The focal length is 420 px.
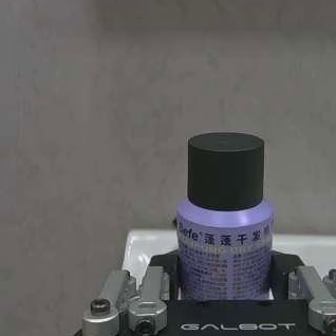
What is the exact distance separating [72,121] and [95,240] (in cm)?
15.9

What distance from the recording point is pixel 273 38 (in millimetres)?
484

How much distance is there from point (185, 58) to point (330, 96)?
18.2 cm

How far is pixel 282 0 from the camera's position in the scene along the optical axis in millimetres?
474

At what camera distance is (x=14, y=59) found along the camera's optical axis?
20.70 inches

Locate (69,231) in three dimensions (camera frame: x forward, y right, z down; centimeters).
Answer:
(56.4, -13.0, 8.5)

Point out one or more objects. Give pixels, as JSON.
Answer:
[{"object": "small purple bottle", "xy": [225, 245]}]

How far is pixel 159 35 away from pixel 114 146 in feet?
0.48

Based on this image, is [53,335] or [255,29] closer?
[255,29]

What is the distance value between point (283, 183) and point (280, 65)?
0.481ft

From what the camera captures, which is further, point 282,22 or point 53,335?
point 53,335

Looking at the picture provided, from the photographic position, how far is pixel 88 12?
1.652ft

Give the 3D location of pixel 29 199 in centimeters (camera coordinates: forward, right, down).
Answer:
(56.1, -18.1, 4.1)

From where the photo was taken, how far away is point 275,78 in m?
0.49

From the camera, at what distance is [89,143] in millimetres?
536

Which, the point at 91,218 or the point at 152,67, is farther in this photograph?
the point at 91,218

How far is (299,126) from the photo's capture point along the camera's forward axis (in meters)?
0.50

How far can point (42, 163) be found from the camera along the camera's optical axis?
1.799 feet
